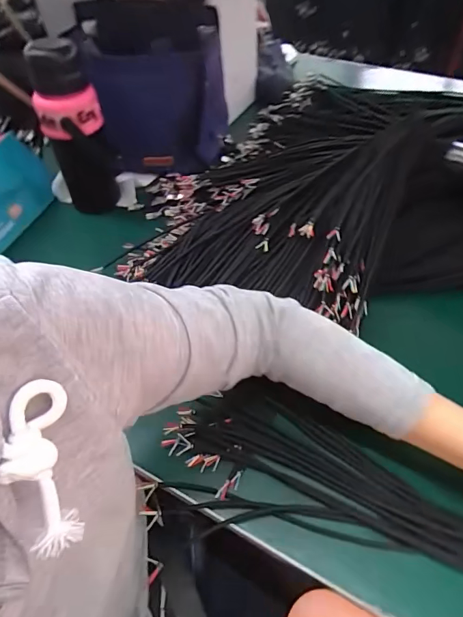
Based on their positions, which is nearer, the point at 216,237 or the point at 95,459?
the point at 95,459

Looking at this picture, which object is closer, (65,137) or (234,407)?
(234,407)

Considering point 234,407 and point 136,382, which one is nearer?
point 136,382

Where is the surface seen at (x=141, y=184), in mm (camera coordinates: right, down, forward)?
(-151, -208, 679)

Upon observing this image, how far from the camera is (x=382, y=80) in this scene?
37.10 inches

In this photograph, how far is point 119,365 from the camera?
24.0cm

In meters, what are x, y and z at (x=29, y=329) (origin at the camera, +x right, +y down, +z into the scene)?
(-0.094, 0.010, 0.189)

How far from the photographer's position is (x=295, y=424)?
1.328 feet

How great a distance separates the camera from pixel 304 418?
0.41 meters

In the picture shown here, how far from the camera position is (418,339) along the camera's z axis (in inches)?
22.36

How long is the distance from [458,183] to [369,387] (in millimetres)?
320

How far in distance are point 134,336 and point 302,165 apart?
0.46m

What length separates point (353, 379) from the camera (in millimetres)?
340

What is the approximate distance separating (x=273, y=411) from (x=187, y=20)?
24.35 inches

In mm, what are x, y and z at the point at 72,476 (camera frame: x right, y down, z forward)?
(-86, 91, 219)

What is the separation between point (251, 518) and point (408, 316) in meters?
0.34

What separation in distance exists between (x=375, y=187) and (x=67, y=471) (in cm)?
43.6

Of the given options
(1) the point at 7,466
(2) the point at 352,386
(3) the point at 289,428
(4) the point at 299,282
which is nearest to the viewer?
(1) the point at 7,466

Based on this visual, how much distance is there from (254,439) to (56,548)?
23.7cm

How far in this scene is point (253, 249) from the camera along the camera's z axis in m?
0.50

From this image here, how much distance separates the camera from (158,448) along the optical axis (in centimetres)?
38.7

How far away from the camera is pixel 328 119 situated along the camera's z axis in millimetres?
784

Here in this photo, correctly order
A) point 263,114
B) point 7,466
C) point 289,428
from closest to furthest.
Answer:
point 7,466 → point 289,428 → point 263,114
